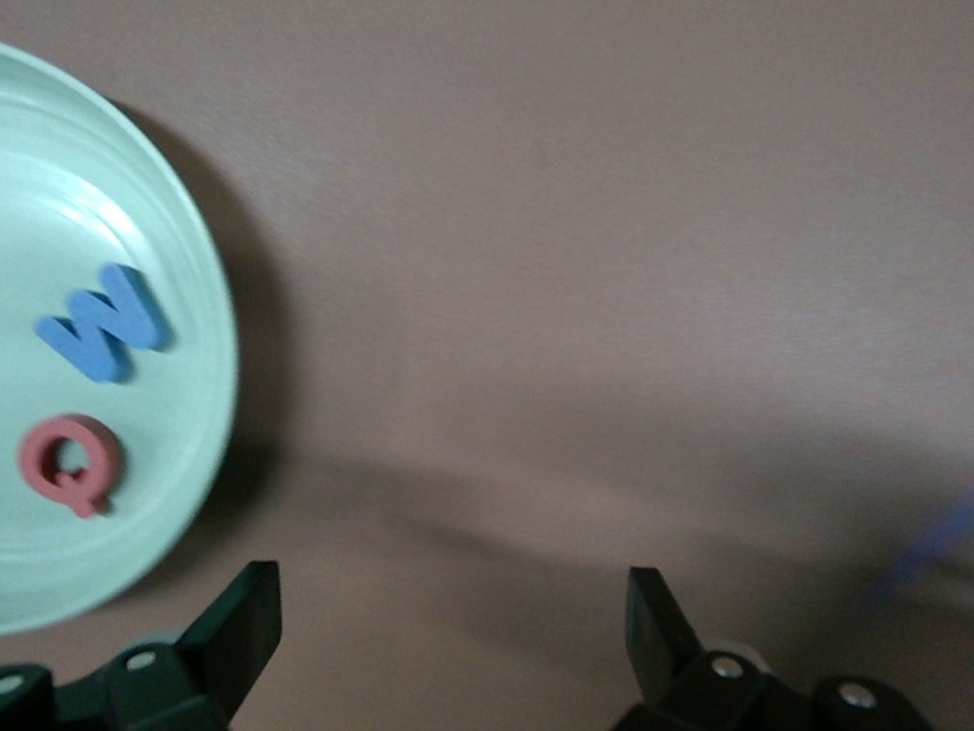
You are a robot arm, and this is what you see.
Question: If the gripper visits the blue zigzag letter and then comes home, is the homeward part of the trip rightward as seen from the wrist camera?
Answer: yes

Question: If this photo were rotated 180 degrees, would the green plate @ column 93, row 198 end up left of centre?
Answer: no

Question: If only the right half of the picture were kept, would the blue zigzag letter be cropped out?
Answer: yes

